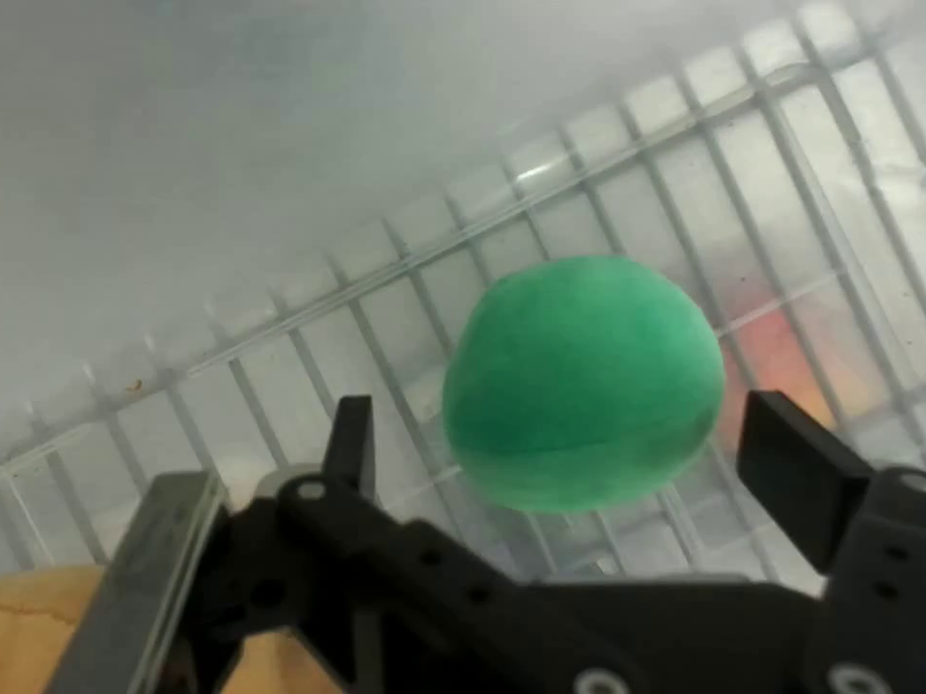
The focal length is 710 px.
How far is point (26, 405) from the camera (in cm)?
20.3
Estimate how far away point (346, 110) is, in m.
0.201
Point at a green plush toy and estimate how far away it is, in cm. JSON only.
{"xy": [585, 386], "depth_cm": 14.9}
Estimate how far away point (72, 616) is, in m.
0.156
